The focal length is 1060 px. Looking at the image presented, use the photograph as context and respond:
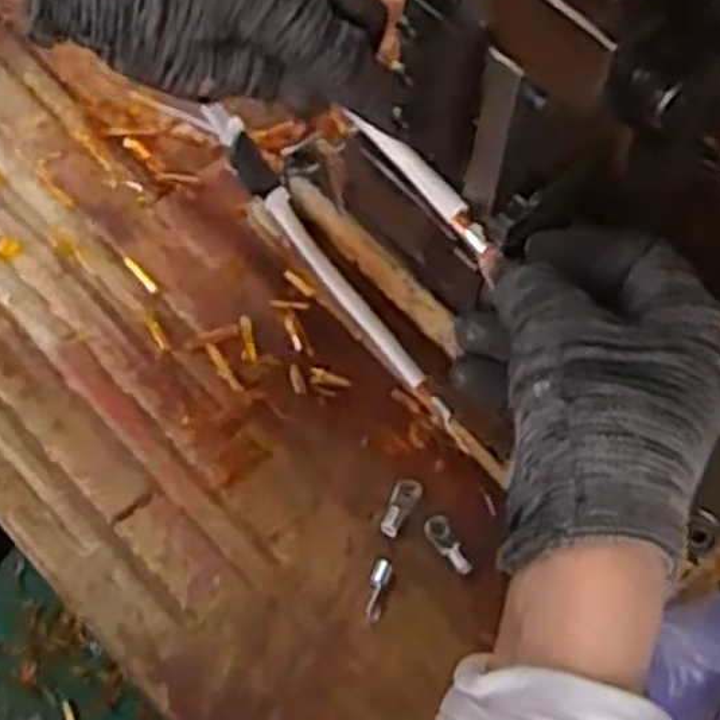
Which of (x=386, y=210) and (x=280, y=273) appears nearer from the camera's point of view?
(x=386, y=210)

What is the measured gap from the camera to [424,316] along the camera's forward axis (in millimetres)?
448

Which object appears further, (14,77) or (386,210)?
(14,77)

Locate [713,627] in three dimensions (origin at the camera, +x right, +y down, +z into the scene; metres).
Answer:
(0.145, 0.110, 0.435)

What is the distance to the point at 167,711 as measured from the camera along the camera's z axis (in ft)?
1.401

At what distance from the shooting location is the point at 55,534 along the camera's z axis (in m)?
0.463

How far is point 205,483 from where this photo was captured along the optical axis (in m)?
0.478

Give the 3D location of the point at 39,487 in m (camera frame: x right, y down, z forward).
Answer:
(-0.146, 0.058, 0.474)

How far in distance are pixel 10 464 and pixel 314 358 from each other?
15.1 centimetres

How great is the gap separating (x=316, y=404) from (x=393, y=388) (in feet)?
0.122

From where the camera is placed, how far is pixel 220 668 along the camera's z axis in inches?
17.19

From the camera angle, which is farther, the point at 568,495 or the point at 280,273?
the point at 280,273

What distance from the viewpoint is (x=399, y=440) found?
48.9 centimetres

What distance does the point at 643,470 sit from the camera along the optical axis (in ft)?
0.945

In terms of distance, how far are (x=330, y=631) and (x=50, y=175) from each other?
0.289 m

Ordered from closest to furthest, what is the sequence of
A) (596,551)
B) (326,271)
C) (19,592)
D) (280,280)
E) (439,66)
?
(596,551) < (439,66) < (326,271) < (280,280) < (19,592)

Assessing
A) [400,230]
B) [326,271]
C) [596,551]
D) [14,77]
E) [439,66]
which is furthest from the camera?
[14,77]

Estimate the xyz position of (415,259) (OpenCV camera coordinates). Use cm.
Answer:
(2.2, -4.0, 42.9)

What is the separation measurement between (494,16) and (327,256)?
18.6cm

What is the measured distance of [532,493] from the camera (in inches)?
11.99

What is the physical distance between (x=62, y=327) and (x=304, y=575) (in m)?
0.175

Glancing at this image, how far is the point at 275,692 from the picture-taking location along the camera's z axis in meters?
0.433

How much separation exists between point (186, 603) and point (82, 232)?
208 millimetres
